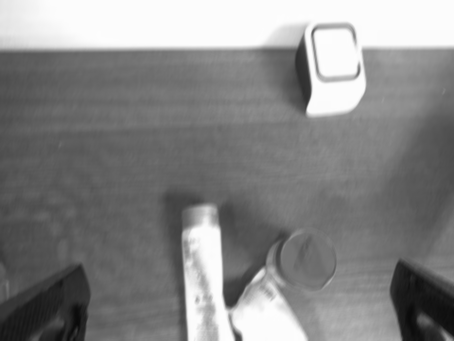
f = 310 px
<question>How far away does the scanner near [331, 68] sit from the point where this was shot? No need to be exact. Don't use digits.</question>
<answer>forty-six centimetres</answer>
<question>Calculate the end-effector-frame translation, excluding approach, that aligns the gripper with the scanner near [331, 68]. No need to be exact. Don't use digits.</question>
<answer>right: thirteen centimetres, then up: one centimetre</answer>
